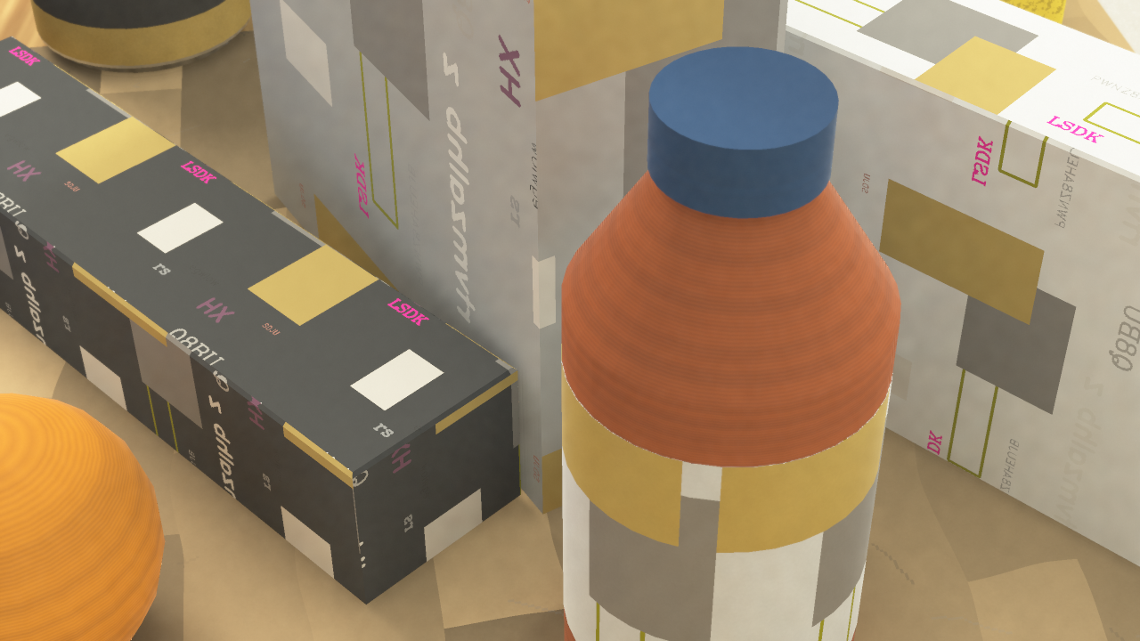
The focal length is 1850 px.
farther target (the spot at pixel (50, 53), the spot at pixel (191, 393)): the spot at pixel (50, 53)
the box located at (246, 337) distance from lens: 15.5 in
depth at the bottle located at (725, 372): 11.6 in
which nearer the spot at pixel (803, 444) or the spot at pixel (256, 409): the spot at pixel (803, 444)
